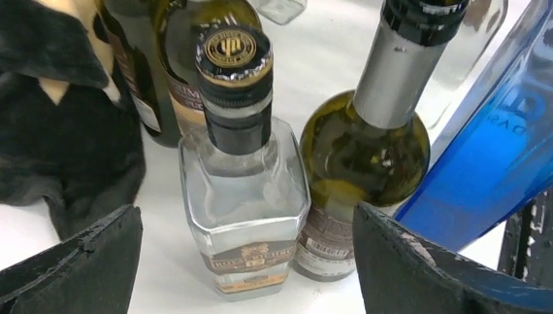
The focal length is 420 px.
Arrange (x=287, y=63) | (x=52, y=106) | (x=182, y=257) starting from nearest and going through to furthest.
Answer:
(x=52, y=106) → (x=182, y=257) → (x=287, y=63)

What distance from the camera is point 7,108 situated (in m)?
0.325

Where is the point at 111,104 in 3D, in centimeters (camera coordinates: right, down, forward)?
(-15.1, -4.8, 37.4)

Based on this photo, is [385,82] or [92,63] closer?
[385,82]

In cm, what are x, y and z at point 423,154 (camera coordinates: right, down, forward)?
(7.8, -0.2, 22.9)

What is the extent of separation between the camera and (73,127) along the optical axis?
1.161ft

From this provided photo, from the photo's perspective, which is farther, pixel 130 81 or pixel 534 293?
pixel 130 81

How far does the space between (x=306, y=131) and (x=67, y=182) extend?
0.262 m

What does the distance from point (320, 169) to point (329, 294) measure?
0.188 m

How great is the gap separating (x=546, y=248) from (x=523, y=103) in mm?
266

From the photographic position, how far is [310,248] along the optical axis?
0.313 metres

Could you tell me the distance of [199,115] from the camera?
0.301 meters

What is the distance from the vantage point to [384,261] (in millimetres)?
115

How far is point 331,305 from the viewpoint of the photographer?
0.375m

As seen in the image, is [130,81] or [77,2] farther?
[130,81]

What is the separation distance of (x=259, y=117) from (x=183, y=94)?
5.41 inches

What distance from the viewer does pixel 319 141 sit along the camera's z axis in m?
0.234

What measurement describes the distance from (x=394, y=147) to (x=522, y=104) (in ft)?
0.211

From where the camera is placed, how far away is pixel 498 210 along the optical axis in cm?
28.5

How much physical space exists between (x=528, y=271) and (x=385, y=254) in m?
0.359

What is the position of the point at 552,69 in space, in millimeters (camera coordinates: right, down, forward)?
(121, -39, 192)

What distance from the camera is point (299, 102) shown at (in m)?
0.487

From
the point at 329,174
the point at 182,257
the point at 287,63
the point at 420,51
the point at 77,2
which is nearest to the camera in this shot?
the point at 420,51
